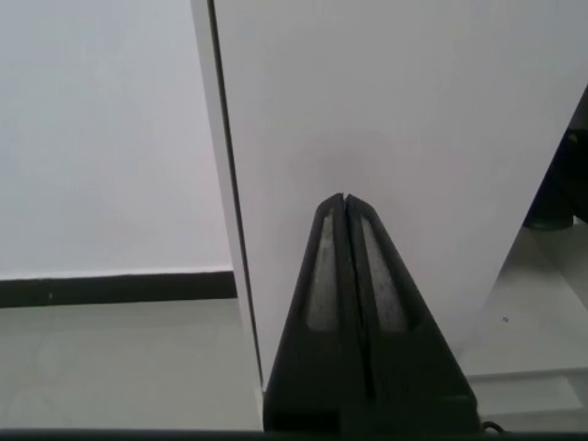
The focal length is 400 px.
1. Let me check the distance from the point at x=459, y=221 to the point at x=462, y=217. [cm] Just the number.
0.4
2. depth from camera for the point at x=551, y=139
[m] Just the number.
0.294
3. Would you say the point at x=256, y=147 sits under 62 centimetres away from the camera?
Yes
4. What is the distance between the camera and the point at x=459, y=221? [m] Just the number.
0.340
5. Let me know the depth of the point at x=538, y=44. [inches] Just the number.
9.7
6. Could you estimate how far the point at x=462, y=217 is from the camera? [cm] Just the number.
33.8
